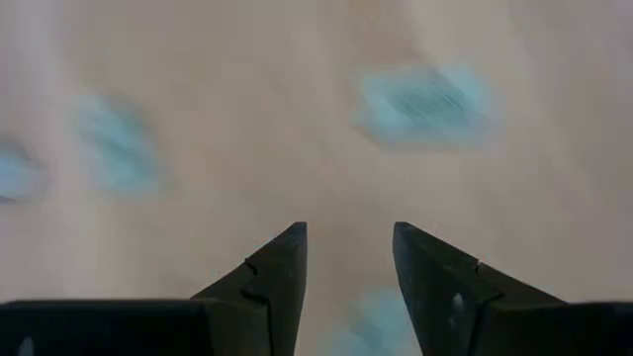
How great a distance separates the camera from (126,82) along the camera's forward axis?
18.0cm

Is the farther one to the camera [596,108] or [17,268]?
[17,268]

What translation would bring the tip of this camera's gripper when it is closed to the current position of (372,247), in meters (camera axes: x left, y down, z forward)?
(-0.016, 0.015, 0.048)

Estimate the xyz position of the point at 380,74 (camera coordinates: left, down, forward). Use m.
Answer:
(-0.032, -0.055, 0.165)

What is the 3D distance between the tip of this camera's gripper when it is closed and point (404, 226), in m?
0.019

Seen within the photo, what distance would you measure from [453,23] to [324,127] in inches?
3.34

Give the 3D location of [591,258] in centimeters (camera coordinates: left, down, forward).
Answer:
(-12.7, 3.6, 14.6)

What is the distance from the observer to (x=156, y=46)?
0.589 feet

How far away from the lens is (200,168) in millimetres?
171

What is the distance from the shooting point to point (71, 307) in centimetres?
3.5

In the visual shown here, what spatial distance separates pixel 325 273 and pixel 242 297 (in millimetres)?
105

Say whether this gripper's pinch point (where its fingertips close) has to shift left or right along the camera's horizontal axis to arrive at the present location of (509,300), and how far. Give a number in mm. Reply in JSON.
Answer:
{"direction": "right", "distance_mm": 24}

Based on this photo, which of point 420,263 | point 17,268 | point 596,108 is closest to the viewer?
point 420,263

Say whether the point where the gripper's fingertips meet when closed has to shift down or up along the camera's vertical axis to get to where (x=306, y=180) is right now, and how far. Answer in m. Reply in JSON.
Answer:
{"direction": "up", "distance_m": 0.018}

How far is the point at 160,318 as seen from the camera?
0.114 ft

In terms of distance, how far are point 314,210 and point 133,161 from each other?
104 mm

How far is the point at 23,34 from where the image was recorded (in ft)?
0.621

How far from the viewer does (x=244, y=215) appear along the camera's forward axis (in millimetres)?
166

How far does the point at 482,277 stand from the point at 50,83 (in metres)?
0.237

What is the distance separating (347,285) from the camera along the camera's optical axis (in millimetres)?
157

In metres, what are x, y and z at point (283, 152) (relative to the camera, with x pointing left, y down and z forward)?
(0.018, -0.014, 0.167)

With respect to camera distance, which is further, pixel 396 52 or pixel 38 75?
pixel 38 75

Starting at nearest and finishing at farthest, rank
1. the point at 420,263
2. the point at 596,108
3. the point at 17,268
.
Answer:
the point at 420,263 → the point at 596,108 → the point at 17,268

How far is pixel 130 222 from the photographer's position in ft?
0.566

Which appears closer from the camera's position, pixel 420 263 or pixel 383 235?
pixel 420 263

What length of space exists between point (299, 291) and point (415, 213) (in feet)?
0.288

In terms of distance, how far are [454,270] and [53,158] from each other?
21.5 cm
